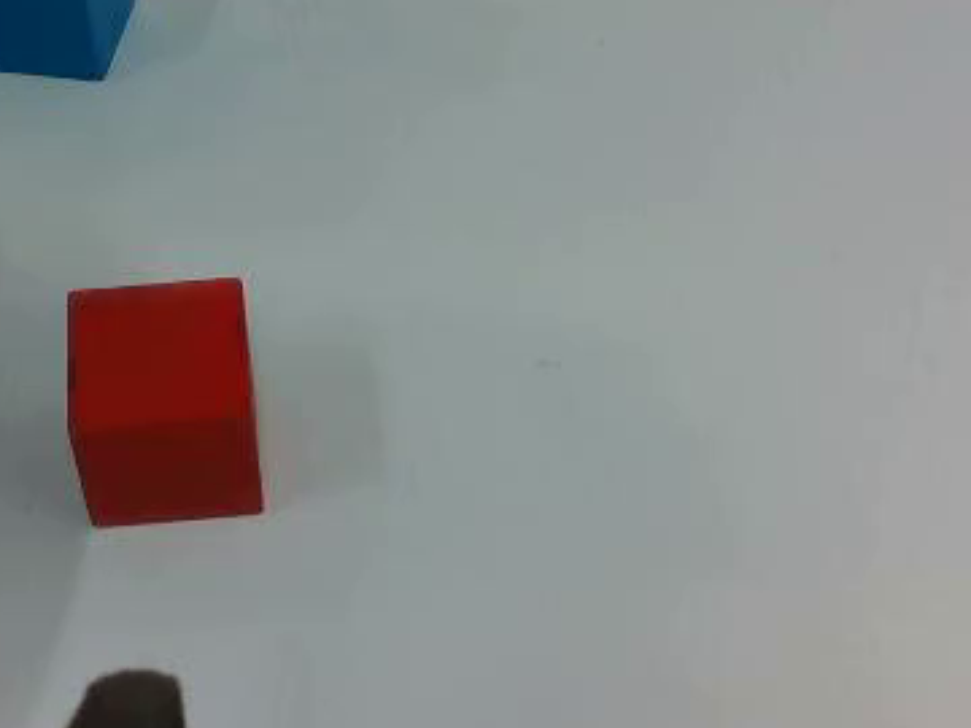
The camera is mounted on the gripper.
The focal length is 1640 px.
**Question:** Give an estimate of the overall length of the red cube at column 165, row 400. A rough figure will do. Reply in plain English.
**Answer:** The real-world length of the red cube at column 165, row 400 comes to approximately 0.07 metres.

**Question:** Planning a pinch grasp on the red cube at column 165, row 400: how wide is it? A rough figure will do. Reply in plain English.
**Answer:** The red cube at column 165, row 400 is roughly 0.05 metres across.

